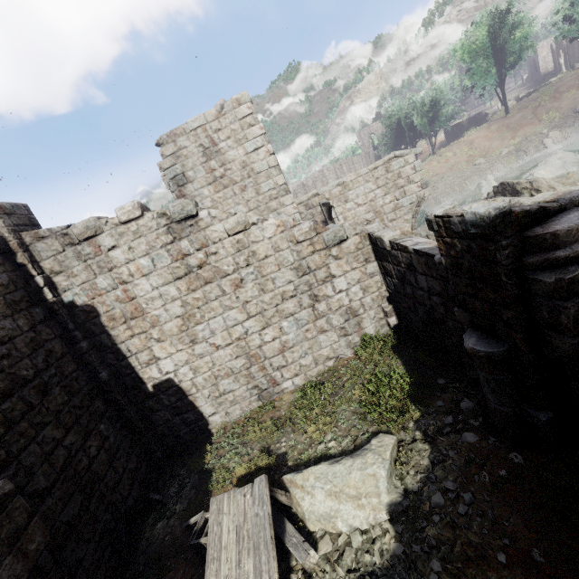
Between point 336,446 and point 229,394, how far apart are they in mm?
3937

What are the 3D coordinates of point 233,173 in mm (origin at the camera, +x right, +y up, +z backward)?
(-2336, 4881, -12156)

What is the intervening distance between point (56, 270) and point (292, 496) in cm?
796

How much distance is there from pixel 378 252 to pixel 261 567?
7254mm

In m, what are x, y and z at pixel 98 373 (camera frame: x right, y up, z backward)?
(-5.33, -2.33, -8.06)

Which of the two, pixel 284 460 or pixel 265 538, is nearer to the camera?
pixel 265 538

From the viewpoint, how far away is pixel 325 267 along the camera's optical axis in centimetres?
862

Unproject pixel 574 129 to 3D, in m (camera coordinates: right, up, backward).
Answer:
(29.98, 16.82, -30.50)

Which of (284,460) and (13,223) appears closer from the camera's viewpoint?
(284,460)

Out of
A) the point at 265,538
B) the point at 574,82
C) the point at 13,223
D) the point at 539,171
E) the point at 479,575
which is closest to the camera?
the point at 479,575

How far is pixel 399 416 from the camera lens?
630 cm

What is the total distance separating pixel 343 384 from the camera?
826cm

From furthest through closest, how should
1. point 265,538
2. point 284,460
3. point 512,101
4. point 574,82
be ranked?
point 512,101 → point 574,82 → point 284,460 → point 265,538

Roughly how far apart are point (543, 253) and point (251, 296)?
257 inches

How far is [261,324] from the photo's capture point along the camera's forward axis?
8.66m

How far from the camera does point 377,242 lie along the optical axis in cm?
791

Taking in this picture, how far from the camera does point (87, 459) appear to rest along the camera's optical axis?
22.1 ft

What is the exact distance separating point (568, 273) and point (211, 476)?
329 inches

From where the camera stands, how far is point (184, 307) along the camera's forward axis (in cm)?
827

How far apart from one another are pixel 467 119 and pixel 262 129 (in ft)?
171

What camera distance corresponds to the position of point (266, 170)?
39.8 feet

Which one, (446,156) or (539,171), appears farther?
(446,156)

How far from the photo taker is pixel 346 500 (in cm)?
503
